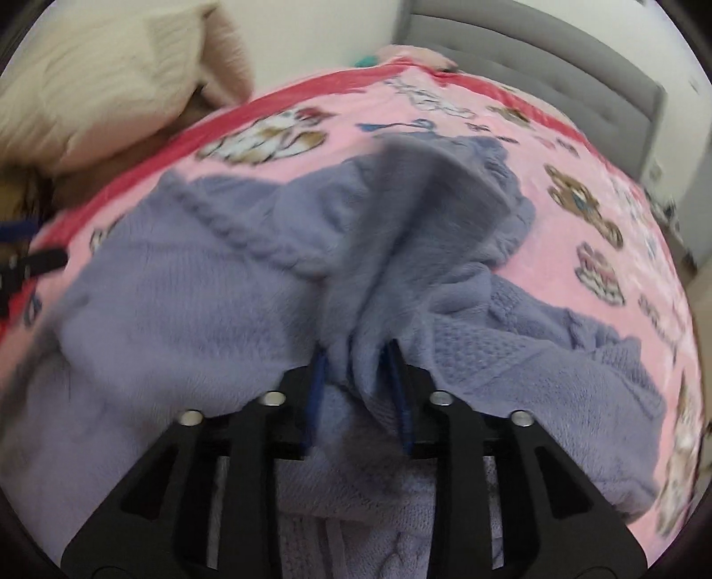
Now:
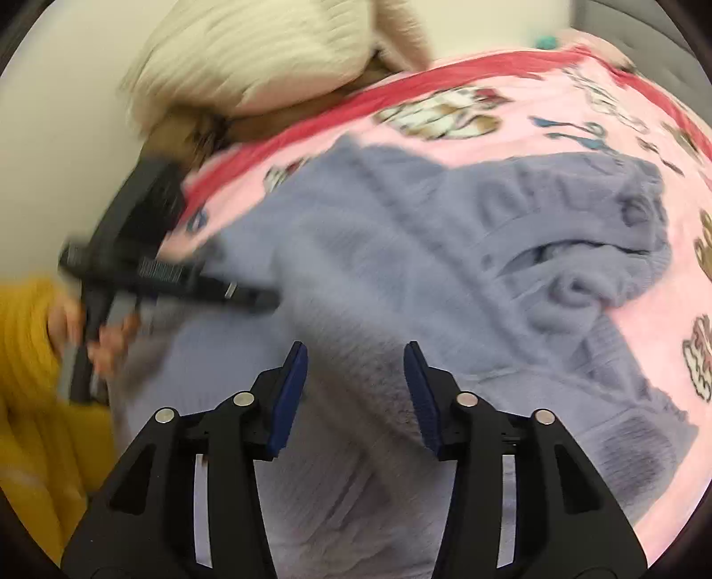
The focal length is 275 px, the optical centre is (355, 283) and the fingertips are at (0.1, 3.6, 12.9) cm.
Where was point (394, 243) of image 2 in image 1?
[241, 274]
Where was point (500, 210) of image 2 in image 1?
[349, 210]
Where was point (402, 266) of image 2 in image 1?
[255, 297]
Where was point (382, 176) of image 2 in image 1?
[213, 206]
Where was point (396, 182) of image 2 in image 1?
[229, 209]
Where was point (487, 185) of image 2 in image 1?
[328, 189]
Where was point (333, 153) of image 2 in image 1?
[158, 193]
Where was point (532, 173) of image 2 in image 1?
[373, 167]
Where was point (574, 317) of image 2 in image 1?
[471, 288]
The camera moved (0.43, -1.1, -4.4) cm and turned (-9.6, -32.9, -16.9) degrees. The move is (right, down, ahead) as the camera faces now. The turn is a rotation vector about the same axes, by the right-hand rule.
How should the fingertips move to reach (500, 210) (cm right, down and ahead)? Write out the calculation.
Same point in image 1: (349, 210)
Lens distortion: too large to triangulate
Depth ≈ 22.4 cm
Right of the camera ≈ 13.6 cm
Down from the camera ≈ -6.8 cm
Offset = (right, down, depth) - fingertips = (13.6, -6.8, 22.4) - (0.1, 3.6, 12.9) = (13.5, -10.4, 9.5) cm
Between the fingers? no
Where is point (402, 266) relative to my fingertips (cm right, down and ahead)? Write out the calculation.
Same point in image 1: (255, 297)
Lens distortion: too large to triangulate
Depth ≈ 21.2 cm
Right of the camera = (x - centre x) × depth / focal length = (402 - 355) × 21.2 / 275 = 3.6 cm
Down from the camera = (y - centre y) × depth / focal length = (266 - 283) × 21.2 / 275 = -1.3 cm
Offset = (right, down, depth) - fingertips = (3.6, -1.3, 21.2) - (0.1, 3.6, 12.9) = (3.5, -4.9, 8.3) cm
Between the fingers? no
